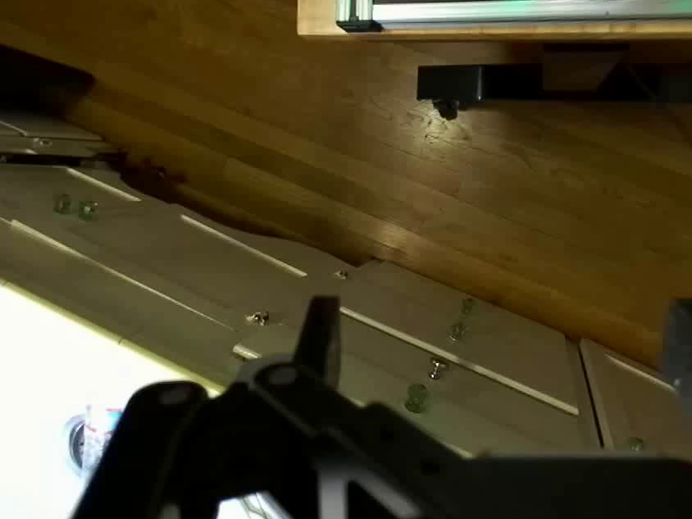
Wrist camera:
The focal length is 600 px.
Input: Estimate how far from the lens pixel (465, 335) is. Reply in plain English.
Output: It's 1.12 metres away.
Input: Which is more close to camera, pixel (677, 248) or pixel (199, 34)? Reply in plain English.
Output: It's pixel (677, 248).
Input: What's nearer the camera in this picture, pixel (25, 167) or pixel (218, 198)? Reply in plain English.
Output: Pixel (25, 167) is nearer.
Input: In this picture, how far from the camera is pixel (188, 362)? Reply in plain English.
Output: It's roughly 0.66 metres from the lens.
Input: Quick one: depth of pixel (120, 430)? Reply in plain English.
Output: Approximately 0.10 metres.
Input: Give me the direct distance from pixel (25, 167) to pixel (218, 198). Reply in plain English.
Output: About 0.50 metres.
Input: What's the spatial distance between pixel (199, 34) and pixel (188, 362)? Reply in plain English.
Output: About 1.19 metres, straight-line.
Input: how far between pixel (465, 335) and pixel (677, 248)
Reply in plain English.
Output: Straight line: 0.58 metres.
